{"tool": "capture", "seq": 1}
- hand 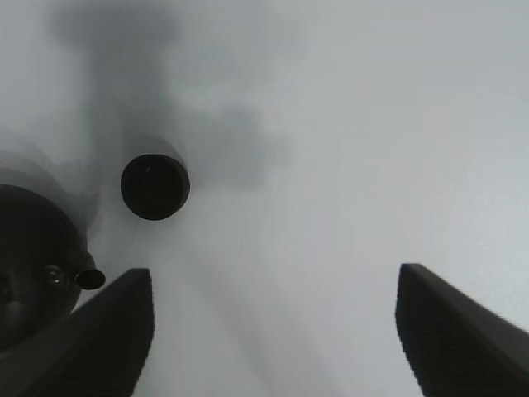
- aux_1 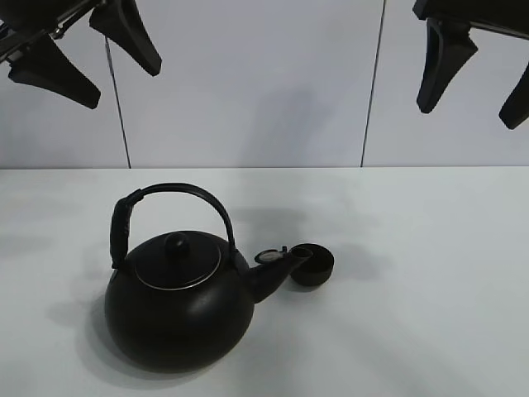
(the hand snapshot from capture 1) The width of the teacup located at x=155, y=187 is 5.0 centimeters.
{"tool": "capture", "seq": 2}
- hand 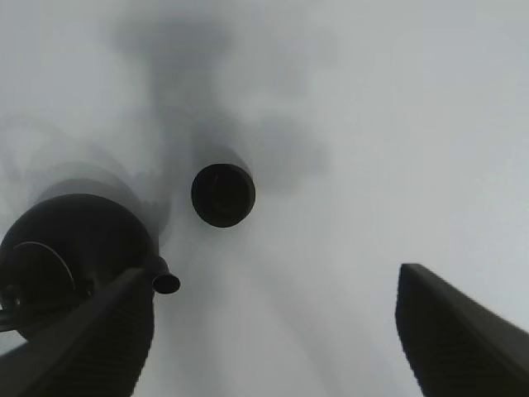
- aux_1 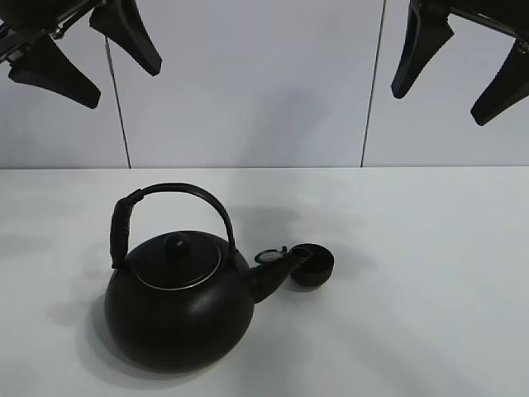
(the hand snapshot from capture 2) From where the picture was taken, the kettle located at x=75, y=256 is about 27.6 centimeters away.
